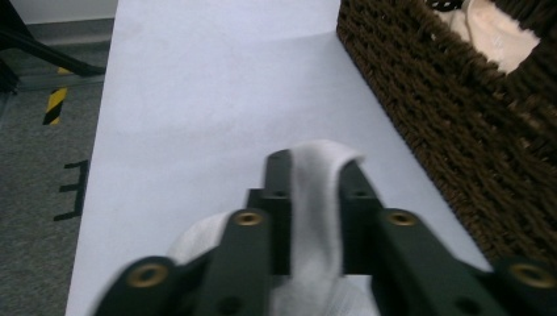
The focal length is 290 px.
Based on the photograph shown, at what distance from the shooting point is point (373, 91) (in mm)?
228

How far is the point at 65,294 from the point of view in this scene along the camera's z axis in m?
0.713

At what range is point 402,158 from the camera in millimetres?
193

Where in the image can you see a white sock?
[315, 198]

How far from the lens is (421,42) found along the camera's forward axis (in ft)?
0.561

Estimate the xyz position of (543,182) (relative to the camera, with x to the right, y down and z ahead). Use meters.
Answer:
(0.114, 0.010, 0.122)

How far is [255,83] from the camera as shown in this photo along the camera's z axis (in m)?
0.231

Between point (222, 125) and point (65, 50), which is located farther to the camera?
point (65, 50)

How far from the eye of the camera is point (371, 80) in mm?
228

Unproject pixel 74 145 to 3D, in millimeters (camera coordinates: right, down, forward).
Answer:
(-704, -44, 973)

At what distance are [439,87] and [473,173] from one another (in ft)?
0.169

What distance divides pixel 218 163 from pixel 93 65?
131.9 cm

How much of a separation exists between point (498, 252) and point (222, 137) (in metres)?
0.173

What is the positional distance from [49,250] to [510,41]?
103.9 centimetres

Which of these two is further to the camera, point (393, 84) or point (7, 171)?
point (7, 171)

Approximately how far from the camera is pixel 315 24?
28.8 centimetres

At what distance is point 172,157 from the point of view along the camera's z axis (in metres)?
0.186

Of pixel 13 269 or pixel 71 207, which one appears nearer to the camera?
pixel 13 269
